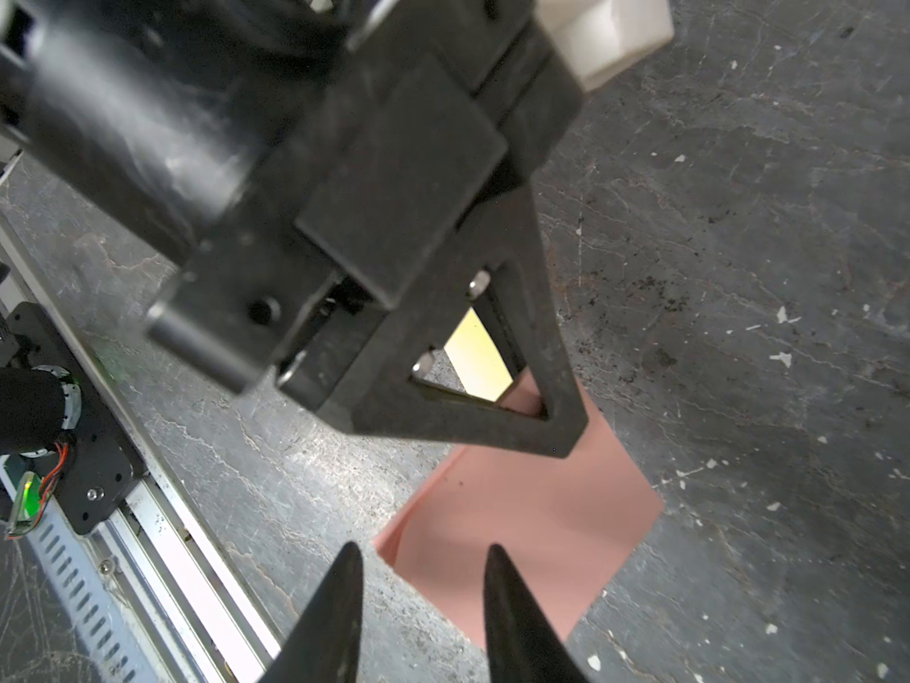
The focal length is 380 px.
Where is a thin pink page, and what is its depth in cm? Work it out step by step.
Pixel: (570, 513)
Endpoints: (446, 616), (610, 428)
Size in pixels = sqrt((610 - 446)**2 + (616 - 428)**2) = 249 px
Actual size ~ 7.4 cm
Distance from the camera = focal length * actual size / size in pixels = 380 * 7.4 / 249 = 11.3 cm
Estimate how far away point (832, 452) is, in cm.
21.9
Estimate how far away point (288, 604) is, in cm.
27.0
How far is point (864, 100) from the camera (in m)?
0.24
